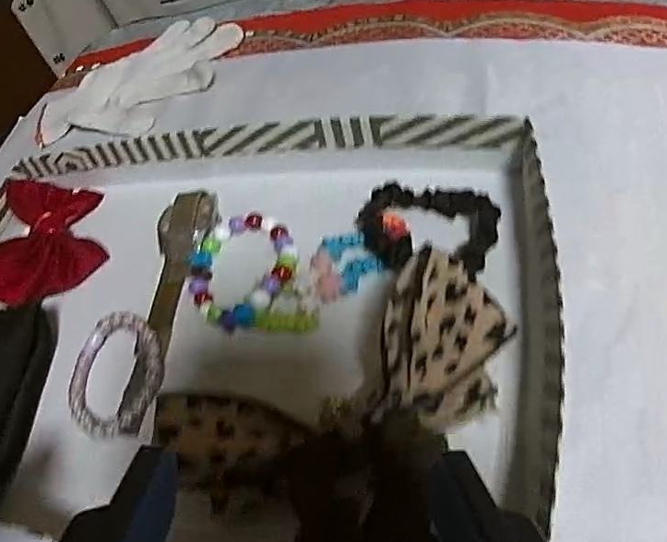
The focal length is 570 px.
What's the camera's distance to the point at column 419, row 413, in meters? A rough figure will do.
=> Depth: 0.20 m.
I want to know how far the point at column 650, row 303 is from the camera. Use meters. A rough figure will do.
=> Approximately 0.23 m.
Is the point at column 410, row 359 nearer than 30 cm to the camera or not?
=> yes
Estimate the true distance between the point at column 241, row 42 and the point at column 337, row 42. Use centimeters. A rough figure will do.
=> Just about 9 cm.
